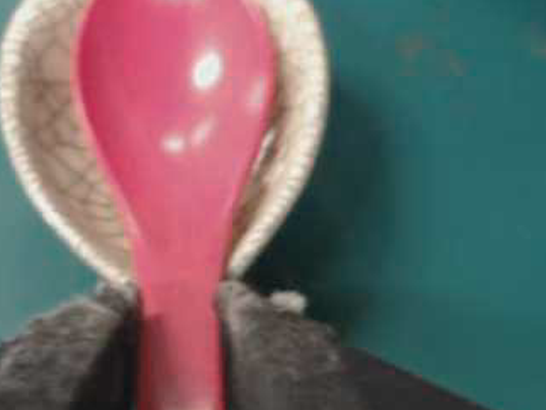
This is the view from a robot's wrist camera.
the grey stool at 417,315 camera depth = Not found
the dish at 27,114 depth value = 208mm
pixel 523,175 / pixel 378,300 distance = 44mm
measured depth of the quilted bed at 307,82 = No quilted bed in this image
